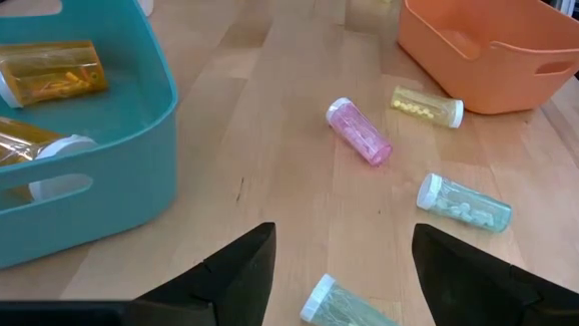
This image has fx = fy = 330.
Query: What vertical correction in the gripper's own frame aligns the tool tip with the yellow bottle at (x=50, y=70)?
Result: It's 5.3 centimeters up.
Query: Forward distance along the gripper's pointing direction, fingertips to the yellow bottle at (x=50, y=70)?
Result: 16.7 centimeters or so.
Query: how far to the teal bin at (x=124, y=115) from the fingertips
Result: 24.9 centimeters, roughly.
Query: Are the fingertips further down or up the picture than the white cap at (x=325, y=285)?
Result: The fingertips are further up in the picture.
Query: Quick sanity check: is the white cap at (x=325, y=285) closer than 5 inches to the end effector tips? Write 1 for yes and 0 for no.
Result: 1
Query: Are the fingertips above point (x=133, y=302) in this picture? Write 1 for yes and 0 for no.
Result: 1.
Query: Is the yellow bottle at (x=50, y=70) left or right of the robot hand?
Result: Looks like left.
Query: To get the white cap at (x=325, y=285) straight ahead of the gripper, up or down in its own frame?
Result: It's down.
